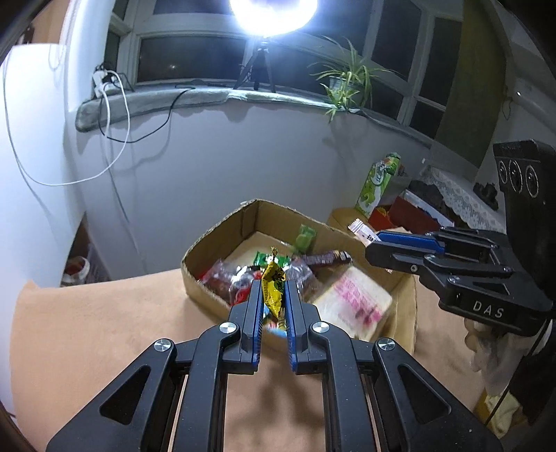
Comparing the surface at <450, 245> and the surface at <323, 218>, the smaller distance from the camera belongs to the surface at <450, 245>.
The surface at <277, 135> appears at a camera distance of sixty centimetres.
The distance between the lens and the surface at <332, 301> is twenty-one centimetres.
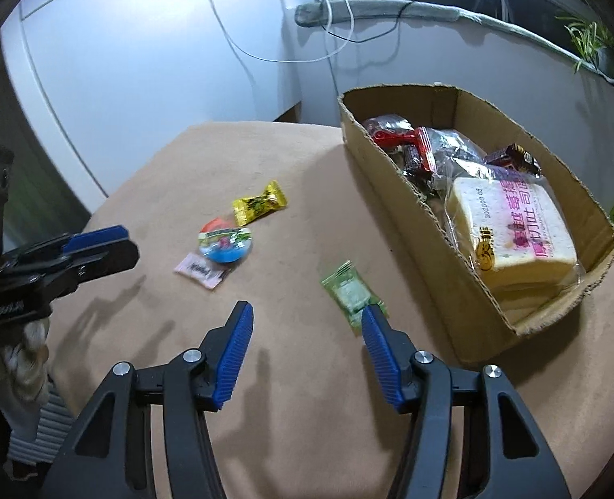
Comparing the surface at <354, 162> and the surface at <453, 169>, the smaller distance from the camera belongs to the surface at <453, 169>.
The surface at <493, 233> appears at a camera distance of twelve centimetres.
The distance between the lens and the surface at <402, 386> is seven centimetres.
